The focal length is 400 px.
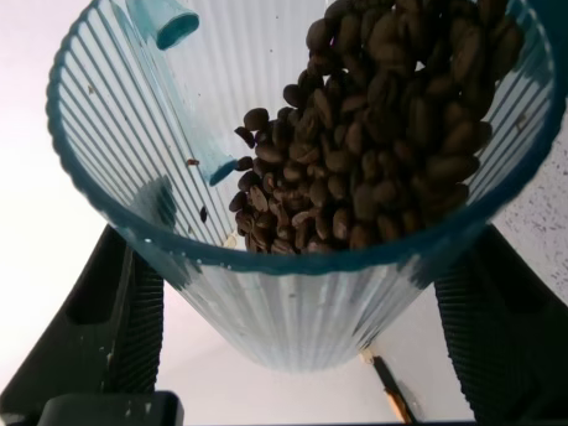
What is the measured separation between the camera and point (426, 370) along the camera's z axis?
2.507 ft

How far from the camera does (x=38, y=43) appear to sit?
0.389 metres

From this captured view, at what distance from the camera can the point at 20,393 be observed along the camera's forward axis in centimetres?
6.5

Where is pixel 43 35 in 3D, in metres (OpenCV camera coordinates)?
(-0.242, -0.179, 0.384)

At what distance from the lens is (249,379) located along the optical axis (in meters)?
1.077

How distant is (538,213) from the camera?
263mm

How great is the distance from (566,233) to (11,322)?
0.825 m

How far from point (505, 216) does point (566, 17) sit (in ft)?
0.694

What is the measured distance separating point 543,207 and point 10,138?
0.532 metres

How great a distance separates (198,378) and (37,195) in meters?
0.730

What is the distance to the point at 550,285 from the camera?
286 mm

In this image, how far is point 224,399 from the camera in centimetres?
104.6

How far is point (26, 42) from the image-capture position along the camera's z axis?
0.384m

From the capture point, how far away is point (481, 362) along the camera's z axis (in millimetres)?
87

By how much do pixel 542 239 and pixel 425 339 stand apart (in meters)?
0.444

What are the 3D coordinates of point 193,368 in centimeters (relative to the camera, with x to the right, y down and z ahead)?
(-24.9, 42.6, 108.2)

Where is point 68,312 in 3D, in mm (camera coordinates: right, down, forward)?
(-43, 20, 77)
